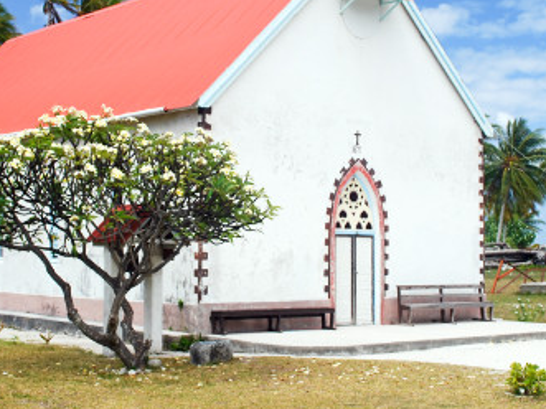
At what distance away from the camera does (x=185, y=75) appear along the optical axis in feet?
64.9

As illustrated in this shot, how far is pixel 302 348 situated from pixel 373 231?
577 centimetres

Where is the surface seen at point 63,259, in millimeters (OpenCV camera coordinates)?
(-4780, 1254, 22085)

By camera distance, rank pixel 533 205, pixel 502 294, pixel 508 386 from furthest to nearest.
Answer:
pixel 533 205, pixel 502 294, pixel 508 386

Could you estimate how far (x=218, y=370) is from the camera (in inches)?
565

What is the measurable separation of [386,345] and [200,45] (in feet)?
26.2

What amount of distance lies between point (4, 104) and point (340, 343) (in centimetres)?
1381

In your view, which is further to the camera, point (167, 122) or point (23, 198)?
point (167, 122)

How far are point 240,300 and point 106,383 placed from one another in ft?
20.0

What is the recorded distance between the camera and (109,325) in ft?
46.2

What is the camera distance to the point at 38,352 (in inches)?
661

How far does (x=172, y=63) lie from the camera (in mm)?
21156

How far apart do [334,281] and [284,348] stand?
4.35m

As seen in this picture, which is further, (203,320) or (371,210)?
(371,210)

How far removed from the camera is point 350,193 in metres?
21.2

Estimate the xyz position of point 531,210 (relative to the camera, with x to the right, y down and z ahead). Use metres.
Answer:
(19.04, 0.39, 71.63)

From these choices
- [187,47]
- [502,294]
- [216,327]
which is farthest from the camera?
[502,294]

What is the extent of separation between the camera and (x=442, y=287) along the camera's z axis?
72.3ft

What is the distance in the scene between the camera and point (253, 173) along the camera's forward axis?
19234 mm

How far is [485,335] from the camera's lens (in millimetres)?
19036

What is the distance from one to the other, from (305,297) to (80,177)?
8.04 meters

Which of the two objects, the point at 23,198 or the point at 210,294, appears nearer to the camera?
the point at 23,198

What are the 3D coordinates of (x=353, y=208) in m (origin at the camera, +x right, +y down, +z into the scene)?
(1.77, 0.08, 21.27)
